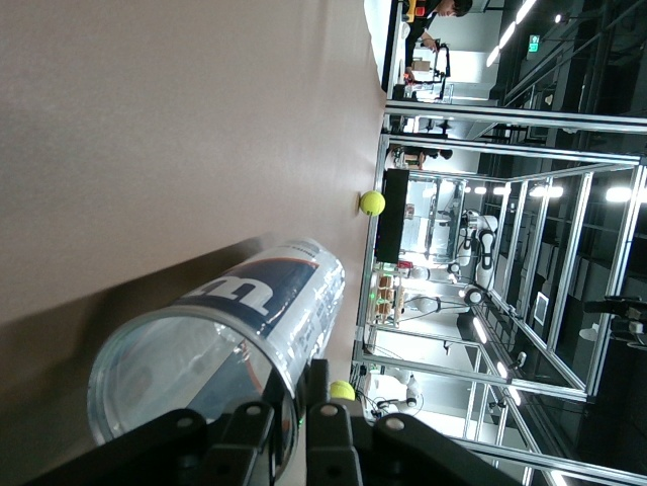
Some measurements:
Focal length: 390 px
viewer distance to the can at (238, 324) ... 5 in
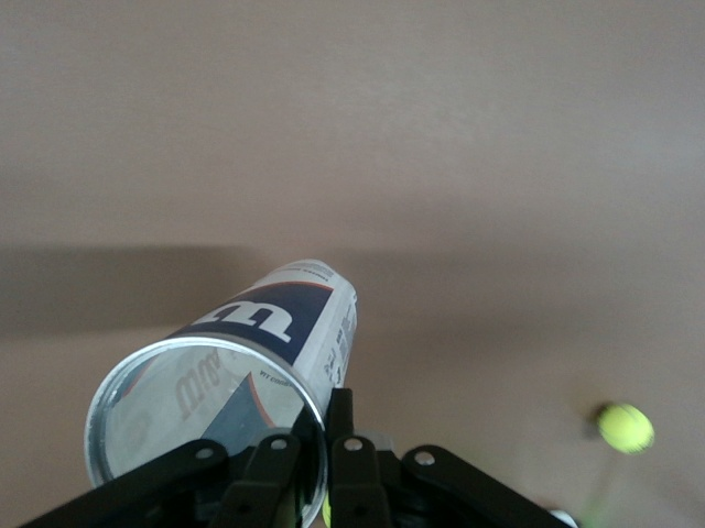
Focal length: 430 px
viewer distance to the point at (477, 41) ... 17 in
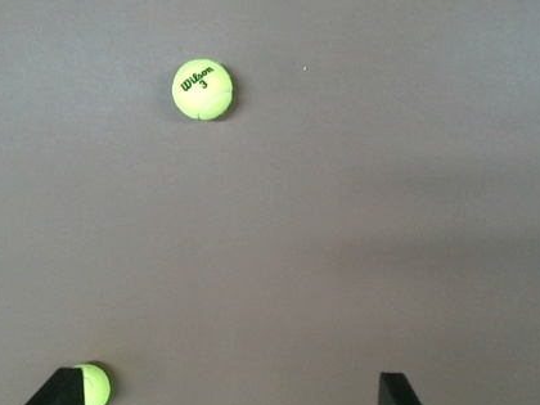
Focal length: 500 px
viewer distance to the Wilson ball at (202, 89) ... 22 in
